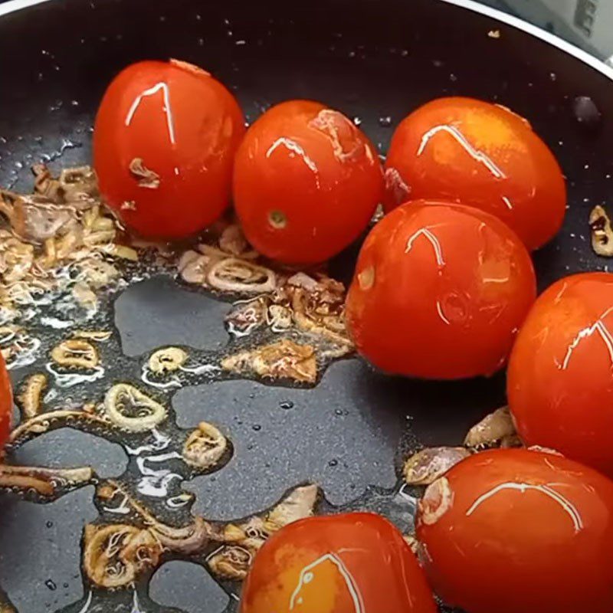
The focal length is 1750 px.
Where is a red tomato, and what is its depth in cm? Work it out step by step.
Pixel: (440, 291)
Endpoints: (352, 337), (524, 247)
Apparent size = sqrt((524 - 352)^2 + (337 - 247)^2) = 194 px
True size ≈ 5.2 cm
Distance = focal length * true size / apparent size = 1750 * 5.2 / 194 = 46.9 cm
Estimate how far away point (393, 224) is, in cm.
47.5
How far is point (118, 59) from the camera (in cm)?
56.1
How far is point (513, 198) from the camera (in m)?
0.49
